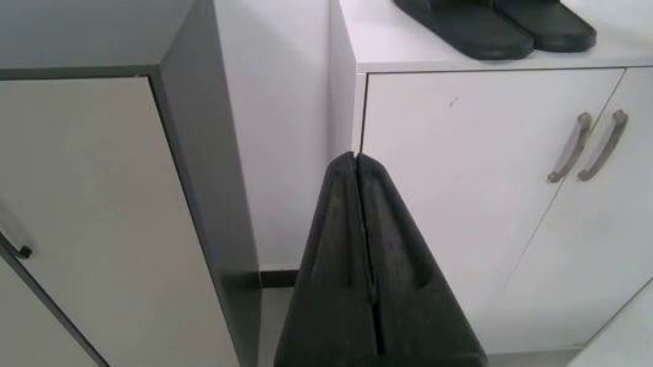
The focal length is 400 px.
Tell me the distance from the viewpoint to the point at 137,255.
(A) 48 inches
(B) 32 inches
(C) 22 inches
(C)
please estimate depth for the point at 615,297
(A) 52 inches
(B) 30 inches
(B)
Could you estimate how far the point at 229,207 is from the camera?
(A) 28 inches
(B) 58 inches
(A)
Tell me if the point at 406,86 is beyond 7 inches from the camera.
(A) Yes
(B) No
(A)
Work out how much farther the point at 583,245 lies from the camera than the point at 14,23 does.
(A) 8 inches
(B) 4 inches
(A)
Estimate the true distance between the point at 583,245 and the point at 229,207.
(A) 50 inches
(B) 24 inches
(B)
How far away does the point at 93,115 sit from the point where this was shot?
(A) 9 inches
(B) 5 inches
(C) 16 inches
(C)
